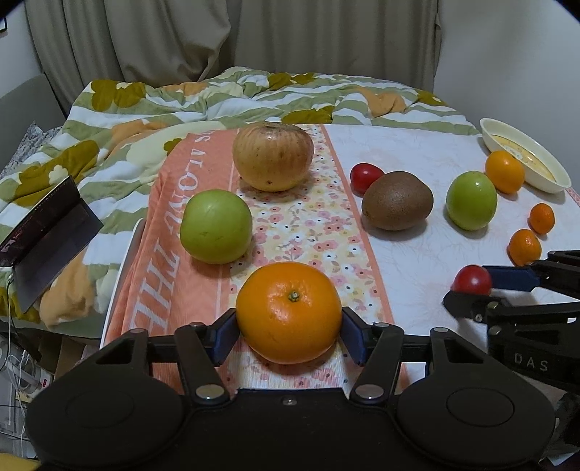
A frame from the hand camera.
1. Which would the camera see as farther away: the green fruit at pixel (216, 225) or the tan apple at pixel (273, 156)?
tan apple
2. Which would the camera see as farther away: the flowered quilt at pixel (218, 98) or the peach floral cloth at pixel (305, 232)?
flowered quilt
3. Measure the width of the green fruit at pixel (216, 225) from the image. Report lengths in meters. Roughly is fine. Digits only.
0.05
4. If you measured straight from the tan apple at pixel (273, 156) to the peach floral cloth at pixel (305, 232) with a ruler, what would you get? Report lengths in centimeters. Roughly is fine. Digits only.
7
